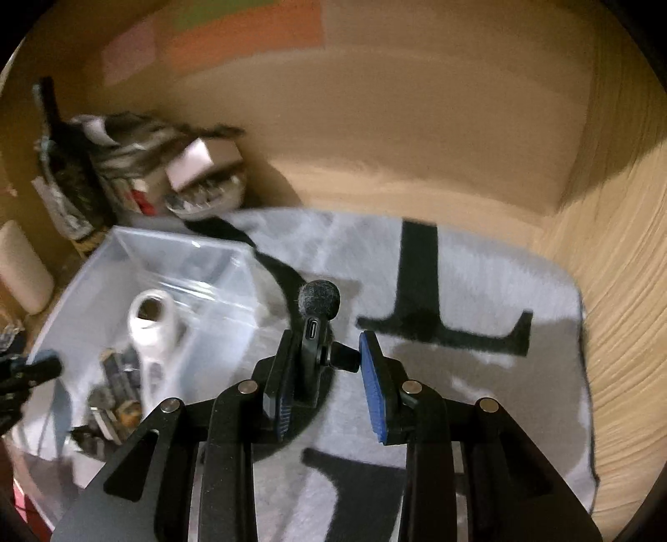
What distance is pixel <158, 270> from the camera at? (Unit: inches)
8.7 in from the camera.

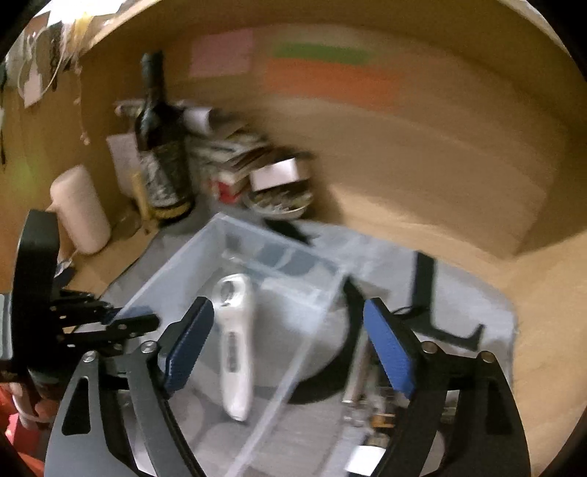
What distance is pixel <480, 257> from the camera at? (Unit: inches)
12.3 in from the camera.

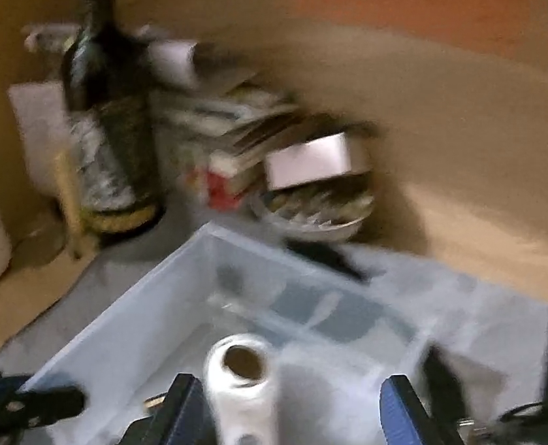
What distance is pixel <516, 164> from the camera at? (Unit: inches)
12.2 in from the camera.

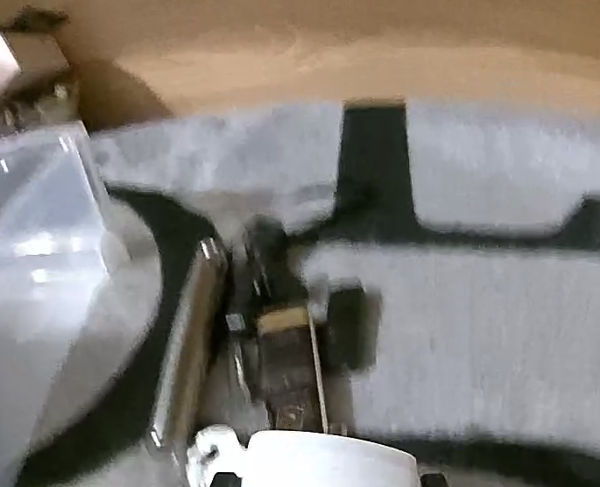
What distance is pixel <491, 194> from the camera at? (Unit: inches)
10.9 in from the camera.

